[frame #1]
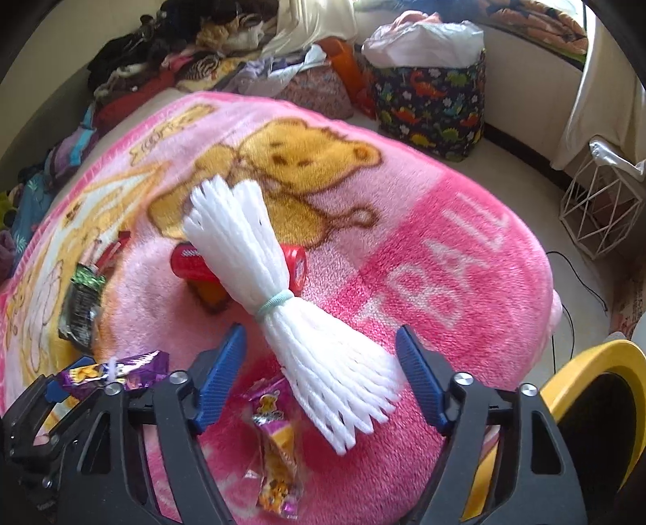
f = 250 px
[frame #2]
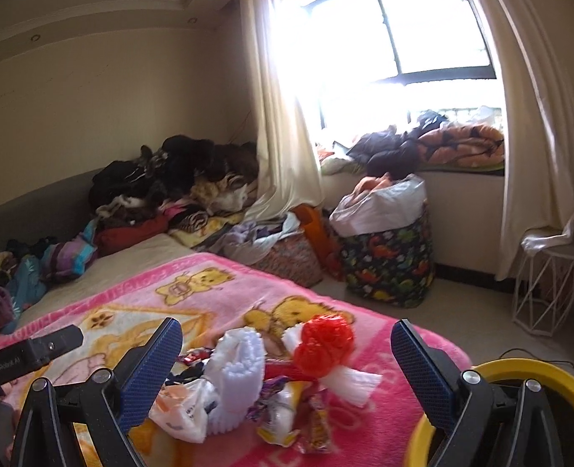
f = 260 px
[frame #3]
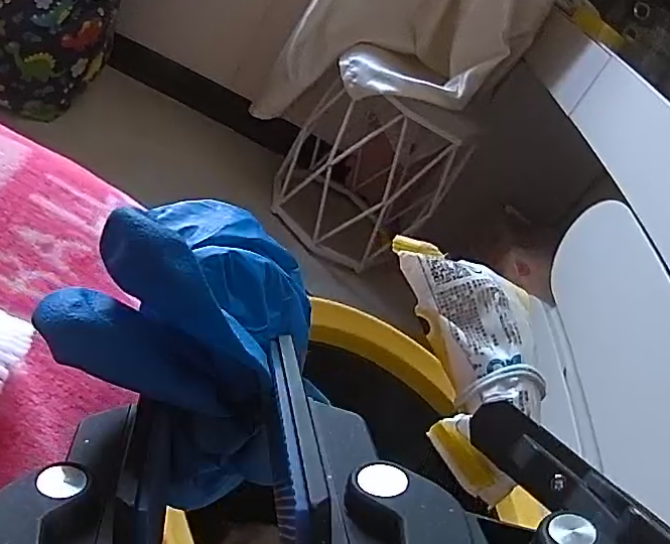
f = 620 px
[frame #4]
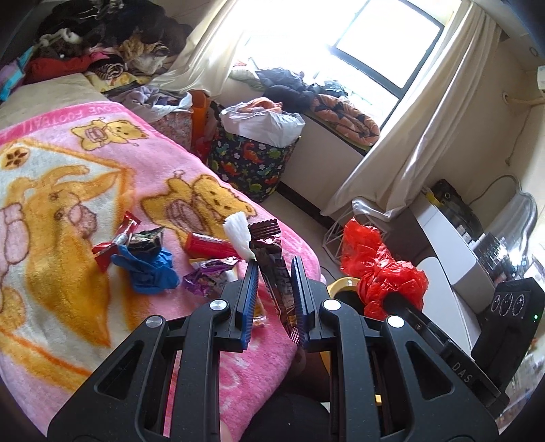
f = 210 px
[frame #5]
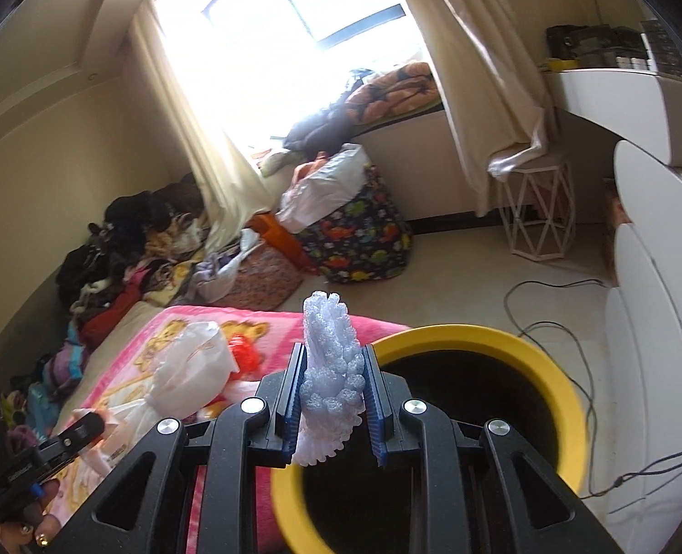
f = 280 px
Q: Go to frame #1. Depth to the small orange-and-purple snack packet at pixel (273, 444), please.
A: 9.2 centimetres
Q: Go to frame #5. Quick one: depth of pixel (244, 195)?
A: 176.7 centimetres
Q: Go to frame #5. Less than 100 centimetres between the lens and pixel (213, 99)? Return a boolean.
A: false
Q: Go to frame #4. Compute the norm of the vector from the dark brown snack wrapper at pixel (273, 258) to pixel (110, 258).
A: 21.3 centimetres
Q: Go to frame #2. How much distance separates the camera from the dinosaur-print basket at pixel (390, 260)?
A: 113.8 centimetres
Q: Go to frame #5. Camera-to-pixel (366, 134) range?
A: 131.0 centimetres
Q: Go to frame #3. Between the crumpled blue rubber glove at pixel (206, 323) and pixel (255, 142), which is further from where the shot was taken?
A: pixel (255, 142)
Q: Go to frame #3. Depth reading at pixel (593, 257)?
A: 83.1 centimetres
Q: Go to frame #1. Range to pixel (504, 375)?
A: 11.1 centimetres
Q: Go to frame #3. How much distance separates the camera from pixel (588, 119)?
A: 98.7 centimetres
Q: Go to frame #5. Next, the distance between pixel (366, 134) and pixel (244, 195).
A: 93.2 centimetres
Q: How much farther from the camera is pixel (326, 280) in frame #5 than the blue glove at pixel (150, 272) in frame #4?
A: 140.2 centimetres
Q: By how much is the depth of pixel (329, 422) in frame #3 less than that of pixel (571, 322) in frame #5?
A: 58.5 centimetres
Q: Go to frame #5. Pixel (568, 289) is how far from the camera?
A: 78.0 centimetres
